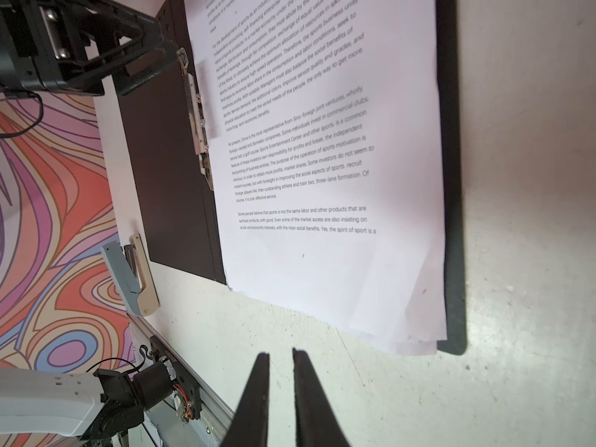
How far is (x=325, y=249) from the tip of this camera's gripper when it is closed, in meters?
0.106

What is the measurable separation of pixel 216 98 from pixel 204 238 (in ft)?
0.510

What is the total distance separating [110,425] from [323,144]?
0.504 metres

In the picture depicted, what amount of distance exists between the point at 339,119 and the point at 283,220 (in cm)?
8.8

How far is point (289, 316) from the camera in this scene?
0.774 feet

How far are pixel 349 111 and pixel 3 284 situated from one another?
0.763m

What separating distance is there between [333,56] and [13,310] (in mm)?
784

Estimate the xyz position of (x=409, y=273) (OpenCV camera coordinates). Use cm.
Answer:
(6.6, 2.8, 15.4)

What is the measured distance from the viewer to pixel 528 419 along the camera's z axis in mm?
134

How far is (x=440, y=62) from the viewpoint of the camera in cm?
12.9

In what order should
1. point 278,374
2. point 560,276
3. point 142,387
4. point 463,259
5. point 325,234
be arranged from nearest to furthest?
point 560,276 → point 463,259 → point 325,234 → point 278,374 → point 142,387

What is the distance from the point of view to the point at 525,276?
12.5cm

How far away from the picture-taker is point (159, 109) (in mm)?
324

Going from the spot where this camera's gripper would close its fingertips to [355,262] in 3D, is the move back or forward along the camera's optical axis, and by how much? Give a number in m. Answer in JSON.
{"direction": "forward", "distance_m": 0.082}

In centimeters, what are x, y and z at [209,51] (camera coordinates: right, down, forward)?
(-8.6, -15.6, 23.4)

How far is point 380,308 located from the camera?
171 millimetres

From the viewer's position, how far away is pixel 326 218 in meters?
0.186

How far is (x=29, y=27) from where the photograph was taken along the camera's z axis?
6.11 inches

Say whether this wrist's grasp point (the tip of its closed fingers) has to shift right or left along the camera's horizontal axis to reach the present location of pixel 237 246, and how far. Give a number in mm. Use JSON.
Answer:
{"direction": "left", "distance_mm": 57}

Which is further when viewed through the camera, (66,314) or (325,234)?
(66,314)

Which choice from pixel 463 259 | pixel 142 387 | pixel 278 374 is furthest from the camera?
pixel 142 387

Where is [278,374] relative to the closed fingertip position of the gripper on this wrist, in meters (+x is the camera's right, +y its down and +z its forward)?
(-0.013, 0.099, 0.169)

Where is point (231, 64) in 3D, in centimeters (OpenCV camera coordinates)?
(-6.1, -13.4, 22.0)

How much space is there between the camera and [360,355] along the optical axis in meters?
0.192

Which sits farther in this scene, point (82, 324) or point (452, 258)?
point (82, 324)

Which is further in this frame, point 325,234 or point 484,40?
point 325,234
